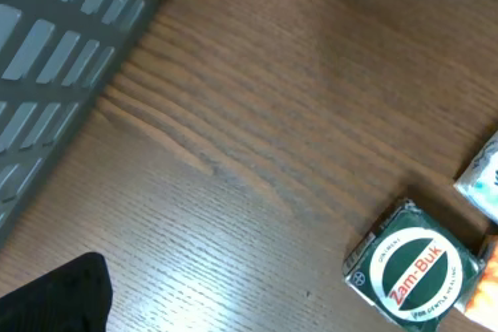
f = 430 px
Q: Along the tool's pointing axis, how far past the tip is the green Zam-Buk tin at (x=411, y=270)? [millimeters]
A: 125 mm
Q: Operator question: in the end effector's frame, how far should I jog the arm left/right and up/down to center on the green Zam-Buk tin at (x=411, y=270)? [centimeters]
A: Right 5.8 cm, then down 12.0 cm
